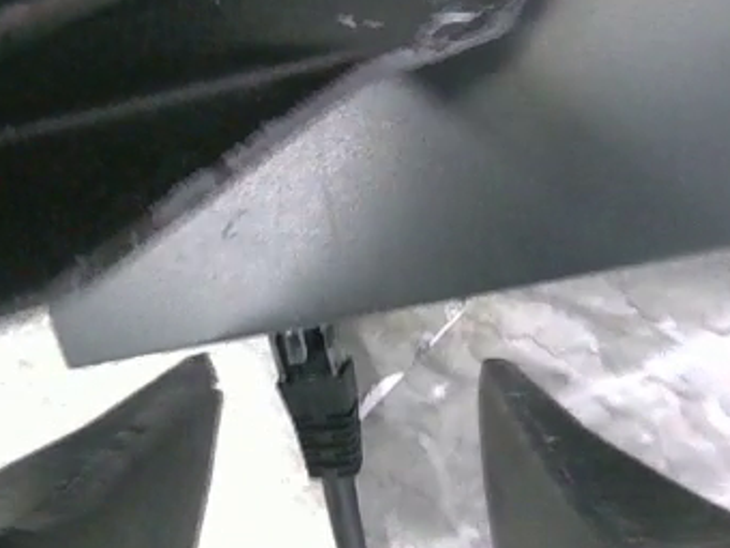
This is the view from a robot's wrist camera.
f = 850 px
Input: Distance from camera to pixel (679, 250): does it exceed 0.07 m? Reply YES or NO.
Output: YES
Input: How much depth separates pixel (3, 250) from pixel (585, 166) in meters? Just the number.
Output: 0.065
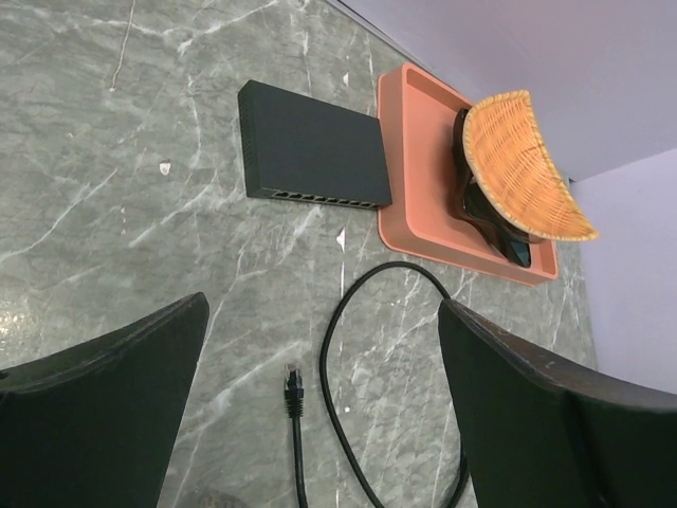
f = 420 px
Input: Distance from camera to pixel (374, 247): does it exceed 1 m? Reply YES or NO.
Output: NO
